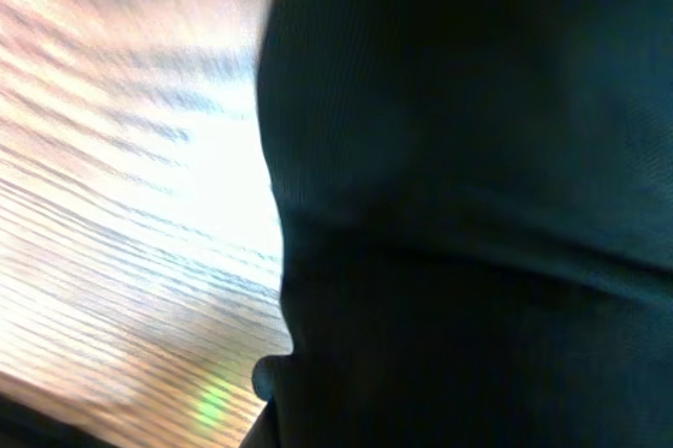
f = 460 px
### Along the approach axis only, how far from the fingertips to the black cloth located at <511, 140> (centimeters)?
2.4 cm

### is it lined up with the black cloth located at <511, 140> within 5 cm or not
No

